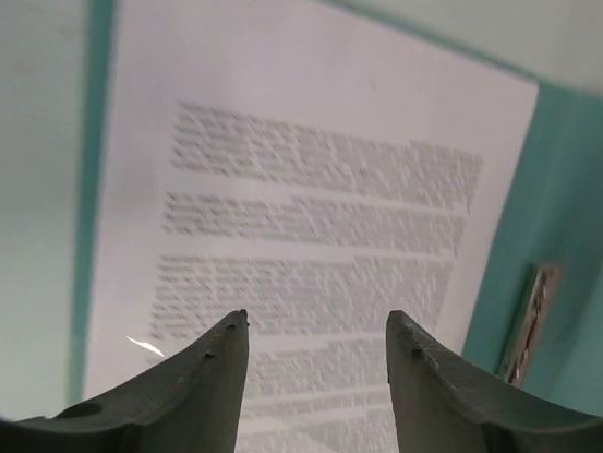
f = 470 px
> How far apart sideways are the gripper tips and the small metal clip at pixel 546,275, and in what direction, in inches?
5.8 inches right.
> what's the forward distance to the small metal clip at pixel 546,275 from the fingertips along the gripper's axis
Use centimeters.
11.0 centimeters.
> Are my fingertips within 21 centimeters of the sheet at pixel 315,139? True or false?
True.
